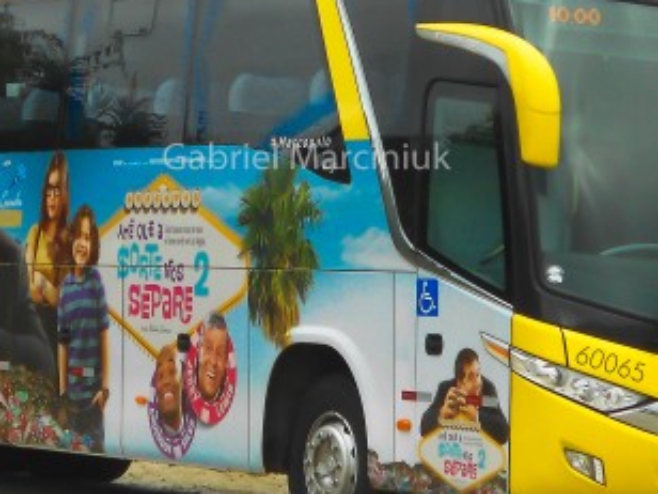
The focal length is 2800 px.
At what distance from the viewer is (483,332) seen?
14.1 m

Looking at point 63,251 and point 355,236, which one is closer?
point 355,236

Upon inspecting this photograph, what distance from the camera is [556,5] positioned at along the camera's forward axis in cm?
1429

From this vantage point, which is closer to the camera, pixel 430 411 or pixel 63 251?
pixel 430 411

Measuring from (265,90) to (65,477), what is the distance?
22.6ft

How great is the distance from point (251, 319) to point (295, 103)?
1380mm

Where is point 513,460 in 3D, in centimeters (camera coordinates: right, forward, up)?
(91, 1383, -105)

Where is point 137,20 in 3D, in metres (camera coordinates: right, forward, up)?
(-1.19, 17.31, 1.41)

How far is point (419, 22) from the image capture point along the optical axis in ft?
47.7

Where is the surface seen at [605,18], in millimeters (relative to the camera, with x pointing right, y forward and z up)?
(1419, 14326, 1172)

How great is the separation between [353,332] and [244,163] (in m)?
1.45

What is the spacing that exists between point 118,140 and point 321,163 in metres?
2.46

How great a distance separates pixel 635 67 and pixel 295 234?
93.9 inches

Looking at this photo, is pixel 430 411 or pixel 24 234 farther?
pixel 24 234

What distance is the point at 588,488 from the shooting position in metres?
13.7

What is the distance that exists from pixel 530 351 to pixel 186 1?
400 centimetres

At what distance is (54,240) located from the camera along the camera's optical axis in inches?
713

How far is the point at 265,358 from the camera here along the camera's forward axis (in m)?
15.9

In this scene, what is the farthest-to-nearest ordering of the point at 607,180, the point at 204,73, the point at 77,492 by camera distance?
the point at 77,492
the point at 204,73
the point at 607,180

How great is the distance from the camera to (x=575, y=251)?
13.8 m

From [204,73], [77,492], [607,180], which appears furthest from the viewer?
[77,492]

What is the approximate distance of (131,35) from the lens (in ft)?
57.1

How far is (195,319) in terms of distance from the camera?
16672 millimetres
